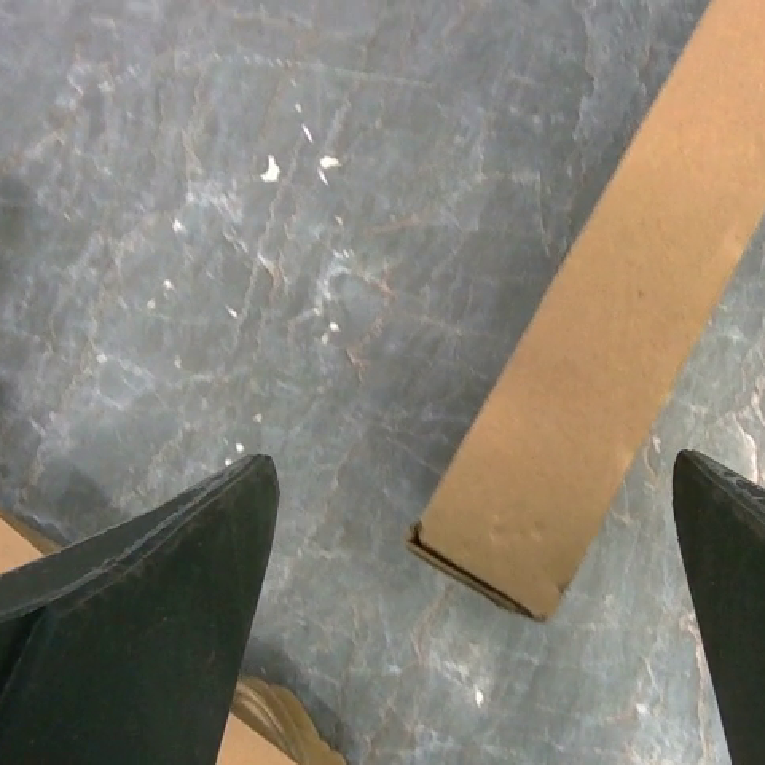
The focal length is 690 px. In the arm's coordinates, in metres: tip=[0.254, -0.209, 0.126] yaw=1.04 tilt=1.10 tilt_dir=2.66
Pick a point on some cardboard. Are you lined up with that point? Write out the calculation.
Cardboard: at (510, 525)
Where the gripper would land, going straight down: (472, 470)
Offset right in the picture ≈ 0.009 m
Offset up in the picture ≈ -0.012 m
Picture right, in the arm's axes = (cos(yaw), sin(yaw)) = (cos(1.04), sin(1.04)) = (0.506, 0.862)
Picture up, in the arm's axes = (-sin(yaw), cos(yaw)) = (-0.862, 0.506)
Move = offset right * picture right + offset up * picture up = 0.009 * (0.506, 0.862) + (-0.012) * (-0.862, 0.506) = (0.015, 0.002) m
New position = tip + move = (0.254, -0.209) + (0.015, 0.002) = (0.269, -0.207) m
Distance to move = sqrt(0.015^2 + 0.002^2) = 0.015 m
Lined up (within 0.02 m)? 0.015 < 0.02, so yes
